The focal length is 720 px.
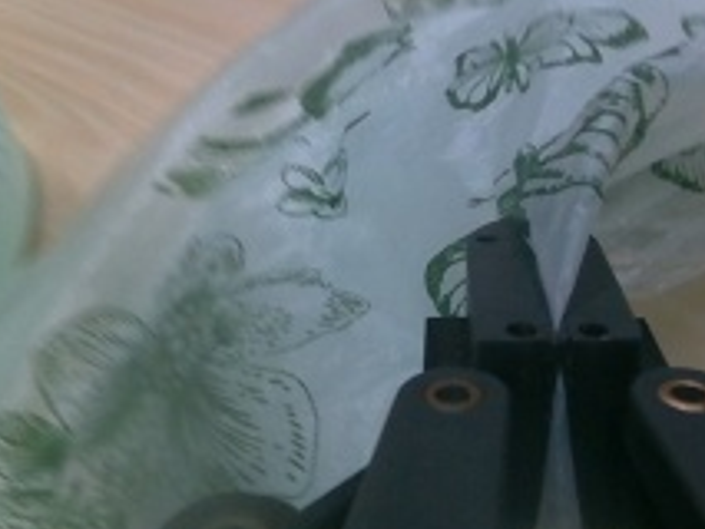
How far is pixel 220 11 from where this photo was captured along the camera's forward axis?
0.964 ft

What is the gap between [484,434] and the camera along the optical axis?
0.209 feet

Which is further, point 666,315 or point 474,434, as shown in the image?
point 666,315

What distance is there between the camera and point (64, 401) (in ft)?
0.624

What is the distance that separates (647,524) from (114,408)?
0.478 feet

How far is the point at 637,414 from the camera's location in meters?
0.066

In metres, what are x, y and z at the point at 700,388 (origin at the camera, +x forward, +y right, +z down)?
(0.068, 0.035, 0.012)

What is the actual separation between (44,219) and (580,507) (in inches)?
8.33

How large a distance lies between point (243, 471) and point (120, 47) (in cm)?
19.1

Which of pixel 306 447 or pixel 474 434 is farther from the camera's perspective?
pixel 306 447

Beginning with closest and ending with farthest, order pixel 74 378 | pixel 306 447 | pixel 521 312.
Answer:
pixel 521 312, pixel 306 447, pixel 74 378

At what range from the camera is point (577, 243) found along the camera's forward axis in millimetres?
98

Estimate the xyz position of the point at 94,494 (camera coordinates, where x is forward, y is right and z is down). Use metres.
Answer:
(0.180, -0.059, 0.053)

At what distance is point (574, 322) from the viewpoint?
0.269 feet

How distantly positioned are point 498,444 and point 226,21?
260 mm

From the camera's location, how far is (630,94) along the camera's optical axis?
0.120 meters

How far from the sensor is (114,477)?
0.590 feet

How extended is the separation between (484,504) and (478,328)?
3.0cm

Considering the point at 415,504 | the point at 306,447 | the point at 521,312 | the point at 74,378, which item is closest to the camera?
the point at 415,504

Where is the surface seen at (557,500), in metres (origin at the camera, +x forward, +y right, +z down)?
(0.079, 0.023, 0.026)

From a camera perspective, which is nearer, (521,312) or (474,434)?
(474,434)

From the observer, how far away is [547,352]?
0.080 metres

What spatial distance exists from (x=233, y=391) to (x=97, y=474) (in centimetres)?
3.8
